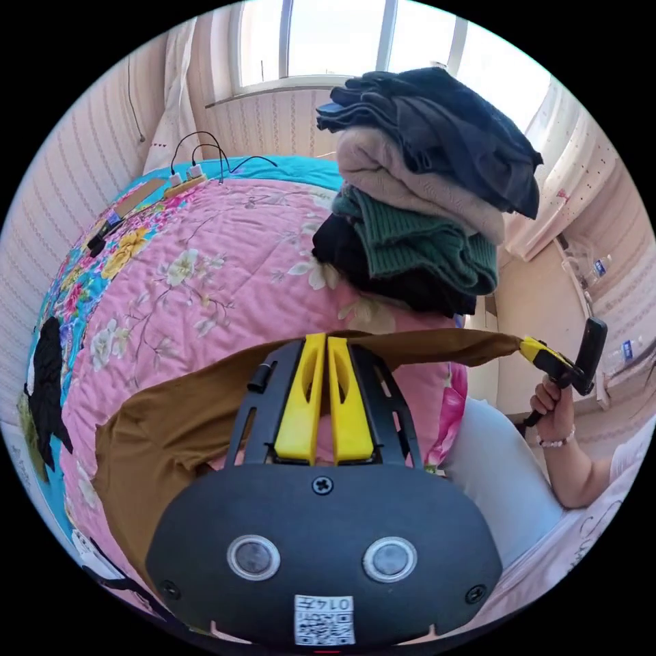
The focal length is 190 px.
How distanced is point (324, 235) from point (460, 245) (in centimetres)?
23.6

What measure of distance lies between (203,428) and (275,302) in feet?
0.84

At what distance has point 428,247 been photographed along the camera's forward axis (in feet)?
0.76

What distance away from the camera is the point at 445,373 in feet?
1.09

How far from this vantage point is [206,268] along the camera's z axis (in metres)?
0.37

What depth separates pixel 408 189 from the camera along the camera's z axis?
0.19m

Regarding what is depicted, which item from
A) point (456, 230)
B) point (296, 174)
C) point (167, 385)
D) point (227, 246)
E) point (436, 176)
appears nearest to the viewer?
point (436, 176)

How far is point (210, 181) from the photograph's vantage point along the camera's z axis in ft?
1.77

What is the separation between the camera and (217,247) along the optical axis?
1.298 ft

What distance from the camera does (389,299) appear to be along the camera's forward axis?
358mm

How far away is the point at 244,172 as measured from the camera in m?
0.55

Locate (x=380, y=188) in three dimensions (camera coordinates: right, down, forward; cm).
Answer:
(6.5, -19.2, 20.3)

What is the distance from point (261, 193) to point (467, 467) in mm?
872

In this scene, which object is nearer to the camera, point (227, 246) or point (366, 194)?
point (366, 194)

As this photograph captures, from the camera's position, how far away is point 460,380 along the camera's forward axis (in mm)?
335

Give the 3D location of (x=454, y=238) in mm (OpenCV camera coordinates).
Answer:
(171, -134, 213)

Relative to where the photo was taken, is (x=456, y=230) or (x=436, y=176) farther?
(x=456, y=230)

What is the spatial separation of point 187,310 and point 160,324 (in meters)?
0.07

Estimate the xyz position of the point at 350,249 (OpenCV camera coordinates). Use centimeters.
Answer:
(3.2, -14.1, 29.9)

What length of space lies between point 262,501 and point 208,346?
33.7cm

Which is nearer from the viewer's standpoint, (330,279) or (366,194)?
(366,194)

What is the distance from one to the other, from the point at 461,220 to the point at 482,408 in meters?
0.38

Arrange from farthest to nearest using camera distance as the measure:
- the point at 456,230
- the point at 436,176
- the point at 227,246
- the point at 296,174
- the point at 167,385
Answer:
1. the point at 296,174
2. the point at 227,246
3. the point at 167,385
4. the point at 456,230
5. the point at 436,176
